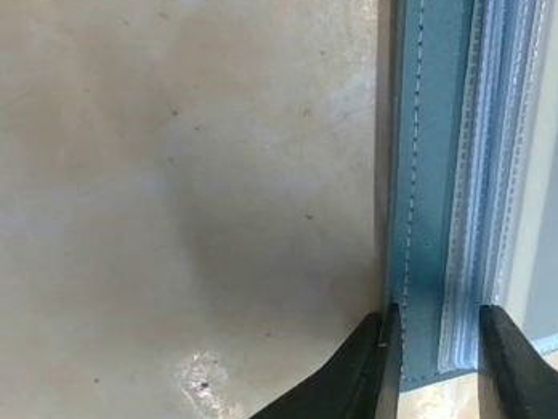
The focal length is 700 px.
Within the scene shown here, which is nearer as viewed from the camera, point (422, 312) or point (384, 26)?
point (384, 26)

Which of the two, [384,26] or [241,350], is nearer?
[384,26]

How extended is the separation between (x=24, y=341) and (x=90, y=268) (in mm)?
17

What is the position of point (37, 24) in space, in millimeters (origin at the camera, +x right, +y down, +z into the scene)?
(-33, -26, 108)

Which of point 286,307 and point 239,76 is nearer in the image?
point 239,76

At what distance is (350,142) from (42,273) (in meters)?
0.056

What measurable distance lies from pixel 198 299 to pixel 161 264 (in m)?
0.010

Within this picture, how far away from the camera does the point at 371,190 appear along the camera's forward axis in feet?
0.444

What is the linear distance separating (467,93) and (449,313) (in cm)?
5.0

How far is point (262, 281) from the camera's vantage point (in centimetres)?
13.7

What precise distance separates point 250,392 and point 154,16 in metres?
0.077

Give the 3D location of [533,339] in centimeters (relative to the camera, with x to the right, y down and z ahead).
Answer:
(6.0, 3.1, 15.6)

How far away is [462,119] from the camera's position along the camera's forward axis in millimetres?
127

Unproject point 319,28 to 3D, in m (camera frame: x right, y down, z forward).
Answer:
(0.007, -0.030, 0.119)

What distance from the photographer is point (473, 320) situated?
0.150 meters

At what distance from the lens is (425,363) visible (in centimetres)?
15.5

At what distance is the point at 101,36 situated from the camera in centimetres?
11.0

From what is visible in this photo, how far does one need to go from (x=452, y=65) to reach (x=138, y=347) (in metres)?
0.077

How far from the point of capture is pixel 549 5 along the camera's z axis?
118 mm

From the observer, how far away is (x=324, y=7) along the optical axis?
118 millimetres

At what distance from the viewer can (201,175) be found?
4.89 inches
